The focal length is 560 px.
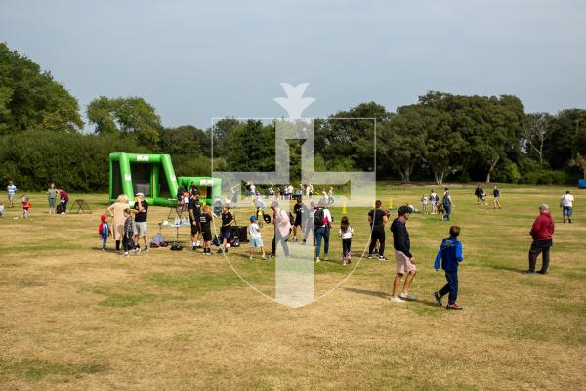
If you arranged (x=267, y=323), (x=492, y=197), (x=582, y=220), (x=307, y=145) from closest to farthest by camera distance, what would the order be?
(x=267, y=323) → (x=307, y=145) → (x=582, y=220) → (x=492, y=197)

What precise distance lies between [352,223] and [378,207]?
458 inches

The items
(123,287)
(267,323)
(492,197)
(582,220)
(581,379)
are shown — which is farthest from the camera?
(492,197)

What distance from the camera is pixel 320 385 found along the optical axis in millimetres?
7344

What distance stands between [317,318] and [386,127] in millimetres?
70986

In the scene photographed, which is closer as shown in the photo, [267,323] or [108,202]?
[267,323]

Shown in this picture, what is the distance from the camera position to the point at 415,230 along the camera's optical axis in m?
26.0

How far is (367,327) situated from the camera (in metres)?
9.99

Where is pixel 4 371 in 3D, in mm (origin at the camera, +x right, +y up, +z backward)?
(-3973, -2427, -7707)

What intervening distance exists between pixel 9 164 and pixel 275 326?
55484mm

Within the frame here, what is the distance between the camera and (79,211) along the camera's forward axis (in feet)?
110

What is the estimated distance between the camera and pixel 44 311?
10789mm

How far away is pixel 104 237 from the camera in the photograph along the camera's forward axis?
60.5ft

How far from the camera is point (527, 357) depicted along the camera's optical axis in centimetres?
846

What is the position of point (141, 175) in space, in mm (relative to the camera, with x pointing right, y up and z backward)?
(-10377, 1368, -38250)

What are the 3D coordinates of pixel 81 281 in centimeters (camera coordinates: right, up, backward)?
(-516, -208, -1366)

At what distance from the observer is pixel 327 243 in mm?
17391

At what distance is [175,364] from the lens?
8.11 m

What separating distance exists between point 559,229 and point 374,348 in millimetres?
20098

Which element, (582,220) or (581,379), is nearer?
(581,379)

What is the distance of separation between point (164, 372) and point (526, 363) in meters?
5.23

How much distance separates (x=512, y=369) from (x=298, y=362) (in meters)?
3.04
